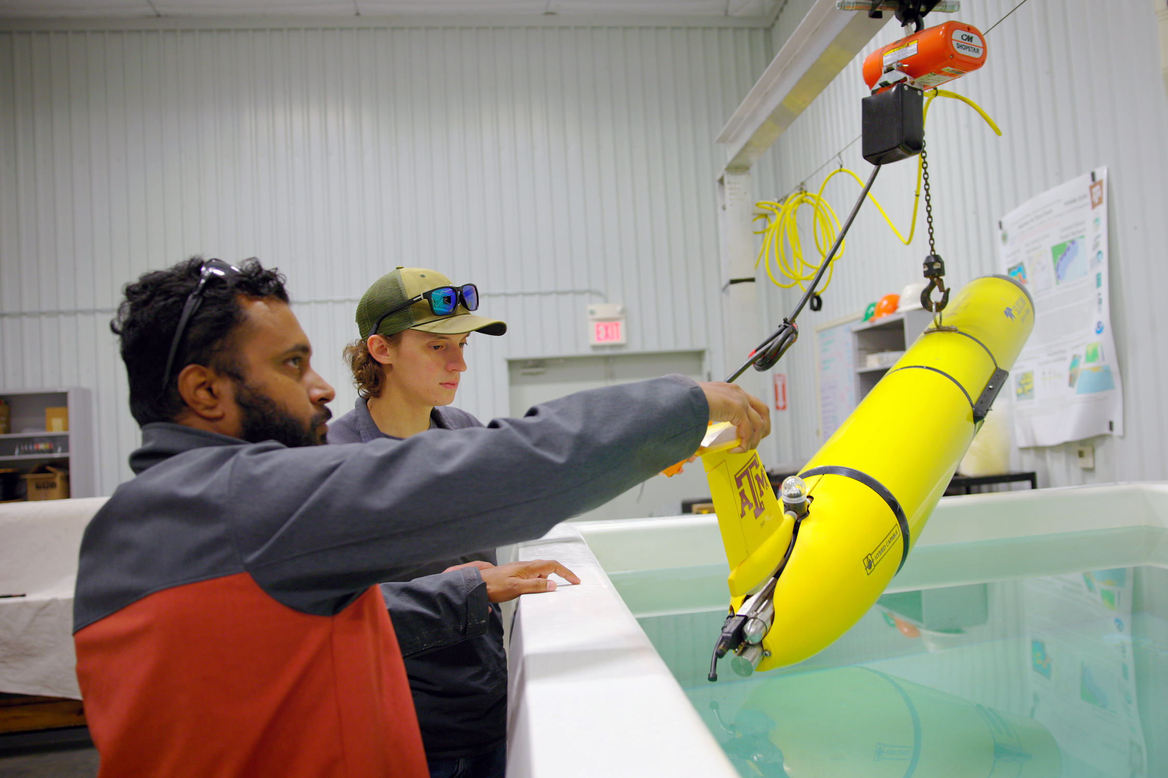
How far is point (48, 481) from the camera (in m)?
5.176
